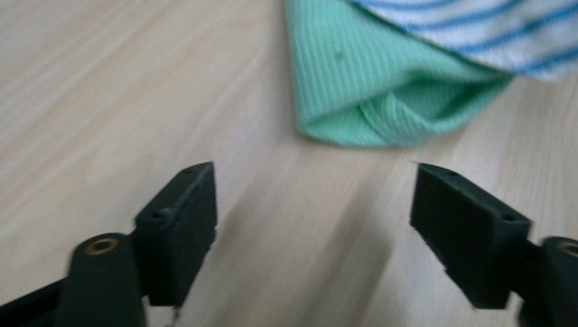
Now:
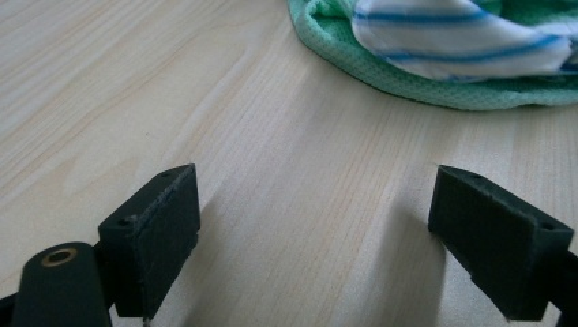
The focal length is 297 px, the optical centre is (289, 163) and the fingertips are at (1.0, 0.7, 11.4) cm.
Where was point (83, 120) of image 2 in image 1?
[102, 115]
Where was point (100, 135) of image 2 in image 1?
[118, 131]
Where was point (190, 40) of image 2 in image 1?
[203, 37]
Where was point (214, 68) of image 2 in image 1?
[226, 70]
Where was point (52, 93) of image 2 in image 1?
[71, 84]
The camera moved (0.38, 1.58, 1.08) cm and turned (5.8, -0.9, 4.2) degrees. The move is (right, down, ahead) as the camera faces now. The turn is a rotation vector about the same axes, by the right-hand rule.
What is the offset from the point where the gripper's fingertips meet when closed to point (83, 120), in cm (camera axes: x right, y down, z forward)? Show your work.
In image 1: (102, 115)
Lens distortion: small
With the camera's turn undone = (102, 115) rotated by (-5.8, 0.9, -4.2) degrees = (108, 159)
Shift in y = 159 - 120 = 39 px
Pixels from centre = 159 - 163 = -4 px
Depth = (focal length * move down - pixels from centre * move ahead) / shift = (297 * 1.58 - (-4) * 1.08) / 39 = (469.26 - (-4.32)) / 39 = 473.58 / 39 = 12.1 cm
Right of the camera = (x - centre x) * depth / focal length = (83 - 289) * 12.1 / 297 = -8.4 cm
Down from the camera = (y - centre y) * depth / focal length = (120 - 163) * 12.1 / 297 = -1.8 cm
Offset = (right, down, depth) - fingertips = (-8.4, -1.8, 12.1) - (1.0, 0.7, 11.4) = (-9.4, -2.5, 0.7) cm
Between the fingers? no
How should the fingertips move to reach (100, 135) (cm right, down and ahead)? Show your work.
In image 1: (118, 131)
Lens distortion: small
With the camera's turn undone = (118, 131) rotated by (-5.8, 0.9, -4.2) degrees = (124, 174)
Shift in y = 174 - 135 = 39 px
Pixels from centre = 174 - 163 = 11 px
Depth = (focal length * move down - pixels from centre * move ahead) / shift = (297 * 1.58 - 11 * 1.08) / 39 = (469.26 - 11.88) / 39 = 457.38 / 39 = 11.7 cm
Right of the camera = (x - centre x) * depth / focal length = (100 - 289) * 11.7 / 297 = -7.4 cm
Down from the camera = (y - centre y) * depth / focal length = (135 - 163) * 11.7 / 297 = -1.1 cm
Offset = (right, down, depth) - fingertips = (-7.4, -1.1, 11.7) - (1.0, 0.7, 11.4) = (-8.4, -1.8, 0.3) cm
Between the fingers? no
